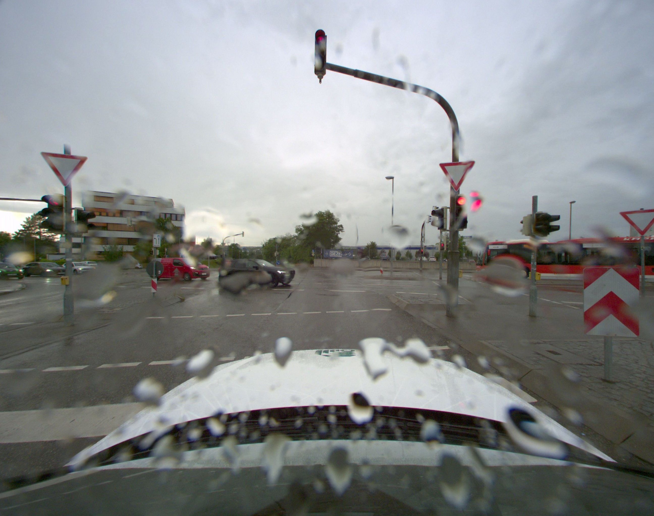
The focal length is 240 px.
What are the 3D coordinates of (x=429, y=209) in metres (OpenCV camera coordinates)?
(2.62, -1.24, 6.54)

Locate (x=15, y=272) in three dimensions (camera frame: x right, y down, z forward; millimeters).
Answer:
(-27667, 1408, 21442)

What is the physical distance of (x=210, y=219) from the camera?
1517 inches

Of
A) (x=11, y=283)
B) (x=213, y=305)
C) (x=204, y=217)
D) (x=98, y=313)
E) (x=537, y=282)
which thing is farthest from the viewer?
(x=204, y=217)

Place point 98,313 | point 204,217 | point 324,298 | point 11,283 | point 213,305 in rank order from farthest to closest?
point 204,217 → point 11,283 → point 324,298 → point 213,305 → point 98,313

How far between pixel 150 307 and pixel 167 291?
72 cm

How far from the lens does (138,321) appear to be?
8.45 meters

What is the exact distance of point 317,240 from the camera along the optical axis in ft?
171

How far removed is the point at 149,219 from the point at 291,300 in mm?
60028

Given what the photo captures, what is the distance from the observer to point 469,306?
7.49 metres

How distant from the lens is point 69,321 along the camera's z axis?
19.1ft

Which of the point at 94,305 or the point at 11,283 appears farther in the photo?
the point at 11,283

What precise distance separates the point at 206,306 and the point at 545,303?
28.3 ft

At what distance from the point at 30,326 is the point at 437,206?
10.4m

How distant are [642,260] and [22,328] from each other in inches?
1128

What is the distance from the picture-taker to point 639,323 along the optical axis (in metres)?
6.03

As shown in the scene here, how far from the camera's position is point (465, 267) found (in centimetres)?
3206

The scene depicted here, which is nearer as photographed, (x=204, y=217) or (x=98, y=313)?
(x=98, y=313)

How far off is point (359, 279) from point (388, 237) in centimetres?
460

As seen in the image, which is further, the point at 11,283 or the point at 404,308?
the point at 11,283

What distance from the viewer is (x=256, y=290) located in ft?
41.0

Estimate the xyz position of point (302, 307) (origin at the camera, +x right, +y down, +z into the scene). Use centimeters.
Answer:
(-91, 157, 771)

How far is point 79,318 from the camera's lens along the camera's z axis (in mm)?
6358
